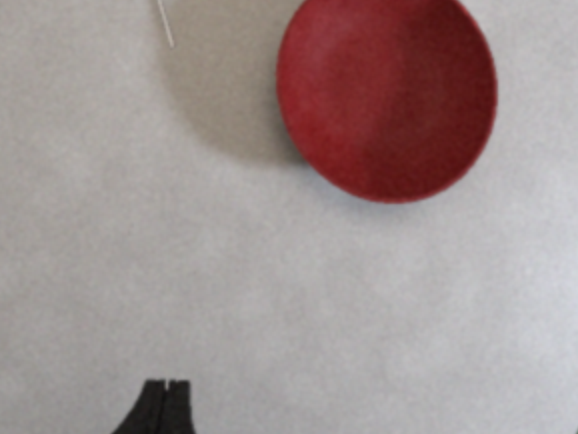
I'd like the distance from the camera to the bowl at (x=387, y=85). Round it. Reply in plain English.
Seen from the camera, the bowl at (x=387, y=85) lies at a depth of 32 centimeters.
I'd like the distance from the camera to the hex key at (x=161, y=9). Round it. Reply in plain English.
Seen from the camera, the hex key at (x=161, y=9) lies at a depth of 29 centimeters.
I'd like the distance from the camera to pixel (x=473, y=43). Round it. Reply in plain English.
Seen from the camera, pixel (x=473, y=43) lies at a depth of 30 centimeters.
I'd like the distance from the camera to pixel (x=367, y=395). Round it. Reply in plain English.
Seen from the camera, pixel (x=367, y=395) lies at a depth of 35 centimeters.
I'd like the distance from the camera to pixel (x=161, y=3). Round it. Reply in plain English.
Seen from the camera, pixel (x=161, y=3) lies at a depth of 29 centimeters.
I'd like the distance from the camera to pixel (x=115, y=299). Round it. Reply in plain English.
Seen from the camera, pixel (x=115, y=299) lies at a depth of 31 centimeters.
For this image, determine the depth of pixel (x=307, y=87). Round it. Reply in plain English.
From the lens, pixel (x=307, y=87) is about 30 centimeters away.
